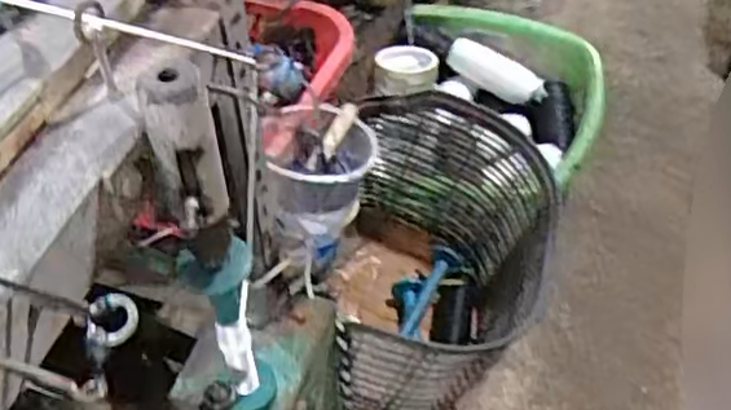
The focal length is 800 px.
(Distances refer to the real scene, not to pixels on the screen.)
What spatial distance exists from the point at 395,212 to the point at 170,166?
71.3cm

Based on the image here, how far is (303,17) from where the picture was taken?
87.6 centimetres

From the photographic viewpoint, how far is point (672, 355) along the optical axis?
153.8 centimetres

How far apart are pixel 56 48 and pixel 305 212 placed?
0.290 m

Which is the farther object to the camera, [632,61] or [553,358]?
[632,61]

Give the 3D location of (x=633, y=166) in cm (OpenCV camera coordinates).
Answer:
(59.6, -8.7, 182.8)

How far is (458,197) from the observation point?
42.30 inches

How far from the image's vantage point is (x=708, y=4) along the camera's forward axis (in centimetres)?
219.6

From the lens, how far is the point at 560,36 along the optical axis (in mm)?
1296

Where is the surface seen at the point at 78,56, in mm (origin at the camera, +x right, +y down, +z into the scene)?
(-148, -77, 406)

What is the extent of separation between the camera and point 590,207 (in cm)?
175.0

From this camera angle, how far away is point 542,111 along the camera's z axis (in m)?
1.301

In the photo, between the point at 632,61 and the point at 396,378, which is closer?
the point at 396,378

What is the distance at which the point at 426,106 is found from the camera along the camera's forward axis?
0.975 meters

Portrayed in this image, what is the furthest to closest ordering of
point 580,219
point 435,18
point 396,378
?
point 580,219, point 435,18, point 396,378

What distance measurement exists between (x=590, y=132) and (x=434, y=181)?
0.886 feet

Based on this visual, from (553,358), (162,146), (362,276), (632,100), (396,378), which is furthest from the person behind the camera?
(632,100)

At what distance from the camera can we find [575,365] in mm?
1528

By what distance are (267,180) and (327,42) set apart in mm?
354

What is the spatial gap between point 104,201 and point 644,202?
5.148ft

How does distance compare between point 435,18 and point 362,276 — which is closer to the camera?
point 362,276

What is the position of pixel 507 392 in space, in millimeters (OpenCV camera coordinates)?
(261, 346, 1496)

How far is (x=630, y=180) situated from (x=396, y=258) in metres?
0.910
